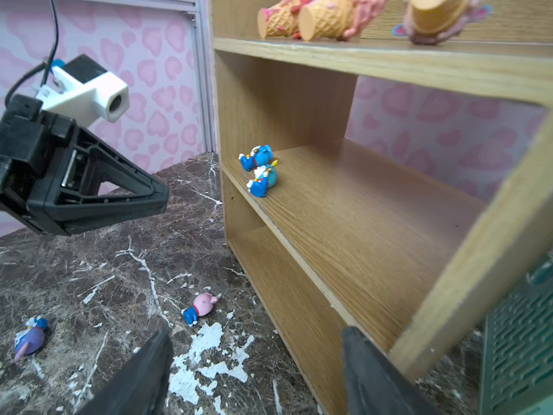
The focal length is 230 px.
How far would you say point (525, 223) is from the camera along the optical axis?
3.40 inches

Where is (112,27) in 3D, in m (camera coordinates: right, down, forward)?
(-0.382, -0.390, 0.508)

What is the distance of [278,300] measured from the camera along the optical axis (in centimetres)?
35.3

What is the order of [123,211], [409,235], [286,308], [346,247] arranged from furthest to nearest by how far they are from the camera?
[286,308] > [409,235] > [346,247] > [123,211]

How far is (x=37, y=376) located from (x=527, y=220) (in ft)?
1.51

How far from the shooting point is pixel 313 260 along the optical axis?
213mm

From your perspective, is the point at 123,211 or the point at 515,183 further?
the point at 123,211

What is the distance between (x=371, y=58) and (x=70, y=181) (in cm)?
20.3

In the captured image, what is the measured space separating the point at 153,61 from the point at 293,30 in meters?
0.55

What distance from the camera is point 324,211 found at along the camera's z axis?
0.905 feet

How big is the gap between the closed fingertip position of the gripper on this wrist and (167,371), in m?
0.04

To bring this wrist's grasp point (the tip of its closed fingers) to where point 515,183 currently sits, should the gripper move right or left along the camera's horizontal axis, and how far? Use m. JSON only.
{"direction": "right", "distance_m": 0.087}

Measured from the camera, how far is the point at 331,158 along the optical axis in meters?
0.39

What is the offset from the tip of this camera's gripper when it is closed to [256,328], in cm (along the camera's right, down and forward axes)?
(-2.3, 11.4, 24.3)

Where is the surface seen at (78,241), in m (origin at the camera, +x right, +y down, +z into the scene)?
(-0.401, 0.064, 0.433)

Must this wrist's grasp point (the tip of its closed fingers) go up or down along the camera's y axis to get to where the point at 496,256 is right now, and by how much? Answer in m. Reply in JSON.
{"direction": "up", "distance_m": 0.034}

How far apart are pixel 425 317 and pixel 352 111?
0.51 metres

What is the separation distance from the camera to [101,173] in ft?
0.63

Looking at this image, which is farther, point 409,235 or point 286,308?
point 286,308

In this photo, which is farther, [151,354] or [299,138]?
[299,138]

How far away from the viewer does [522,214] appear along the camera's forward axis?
0.09 meters

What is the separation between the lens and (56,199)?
14.4 centimetres

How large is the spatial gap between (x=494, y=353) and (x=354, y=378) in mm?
353

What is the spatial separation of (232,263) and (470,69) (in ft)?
1.31

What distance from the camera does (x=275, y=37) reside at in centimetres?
24.5

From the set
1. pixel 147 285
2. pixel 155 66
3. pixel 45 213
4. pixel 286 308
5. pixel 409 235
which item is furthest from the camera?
pixel 155 66

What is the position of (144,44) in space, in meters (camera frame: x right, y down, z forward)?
(-0.345, -0.395, 0.574)
